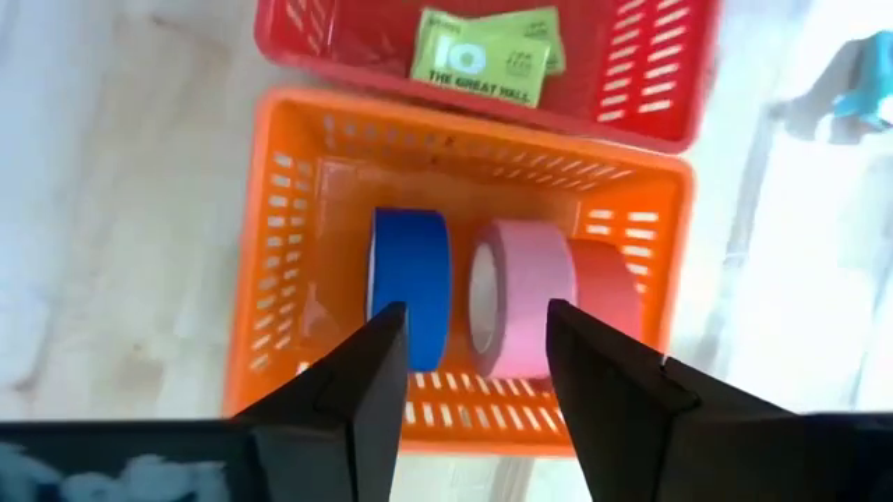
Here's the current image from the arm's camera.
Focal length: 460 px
How long is a straight line from the fingertips to the orange basket at [279, 279]?
88 mm

How far do the fingertips need to slide left or right to match up with the red basket at [635, 70]?
right: 71 mm

how far do the fingers have to go forward to get to the red basket at [635, 70]
112 mm

In the wrist camera, up or down from the end effector centerline, how far is the red basket at [635, 70]?
up: 61 mm

